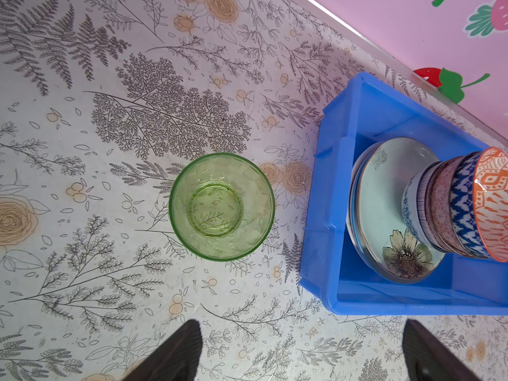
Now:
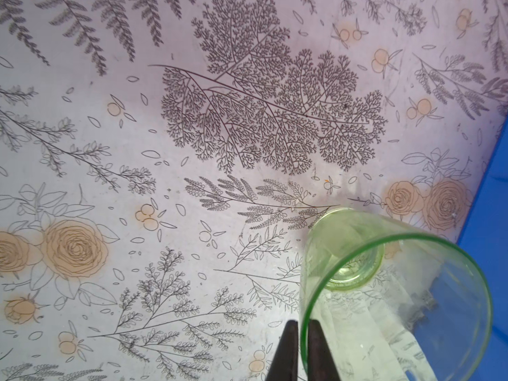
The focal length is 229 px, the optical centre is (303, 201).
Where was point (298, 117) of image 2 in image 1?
[193, 125]
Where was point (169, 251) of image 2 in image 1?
[95, 217]
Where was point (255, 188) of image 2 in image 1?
[165, 169]
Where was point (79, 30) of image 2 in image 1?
[28, 68]
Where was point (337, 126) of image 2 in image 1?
[219, 130]
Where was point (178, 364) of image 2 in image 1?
[102, 317]
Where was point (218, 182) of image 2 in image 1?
[136, 165]
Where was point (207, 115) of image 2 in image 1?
[127, 122]
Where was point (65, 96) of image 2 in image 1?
[11, 108]
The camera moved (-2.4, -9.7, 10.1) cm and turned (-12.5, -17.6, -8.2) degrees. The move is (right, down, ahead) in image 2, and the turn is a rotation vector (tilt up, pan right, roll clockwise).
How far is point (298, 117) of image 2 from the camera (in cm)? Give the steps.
In image 1: (193, 125)
Lens distortion: small, but non-square pixels can throw off triangulation
Depth ~ 16.4 cm
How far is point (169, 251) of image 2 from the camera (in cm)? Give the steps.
In image 1: (95, 217)
Lens distortion: small
Without the rotation = (95, 217) rotated by (12.5, 17.6, 8.2) degrees = (198, 148)
Shift in y = 148 - 251 = -103 px
Pixels from centre = 148 - 201 = -53 px
Depth = (focal length * move down - pixels from centre * move ahead) / shift = (229 * (-9.7) - (-53) * 10.1) / (-103) = (-2221.3 - (-535.3)) / (-103) = -1686 / (-103) = 16.4 cm
